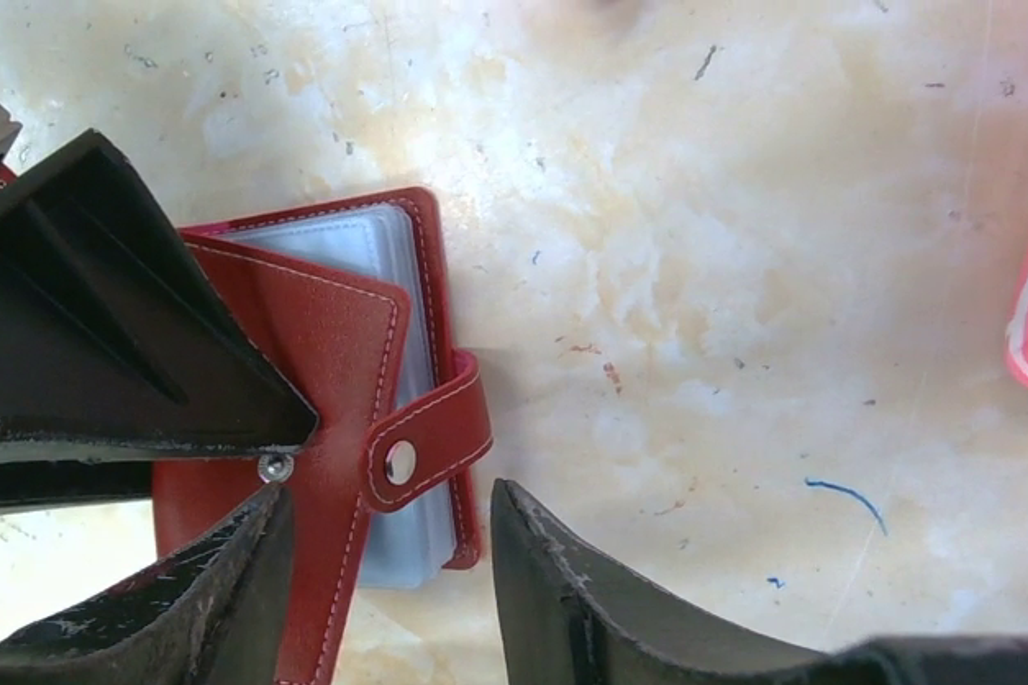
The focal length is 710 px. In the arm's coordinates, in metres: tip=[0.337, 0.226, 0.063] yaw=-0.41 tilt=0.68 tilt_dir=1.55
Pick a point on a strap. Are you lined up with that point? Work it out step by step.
Strap: at (432, 438)
Spot straight below the gripper: (391, 495)
Offset right in the image ≈ 0.006 m
Offset up in the image ≈ 0.010 m
Image right, in the arm's axes = (cos(yaw), sin(yaw)) = (cos(-0.41), sin(-0.41)) = (0.917, -0.399)
Image up, in the arm's axes = (-sin(yaw), cos(yaw)) = (0.399, 0.917)
Move = offset right × image right + offset up × image up = 0.006 × (0.917, -0.399) + 0.010 × (0.399, 0.917) = (0.009, 0.007) m
Goal = tip + move = (0.337, 0.226) + (0.009, 0.007) = (0.346, 0.233) m
Distance to move = √(0.009² + 0.007²) = 0.011 m
Lined up (within 0.02 m)? 0.011 < 0.02, so yes
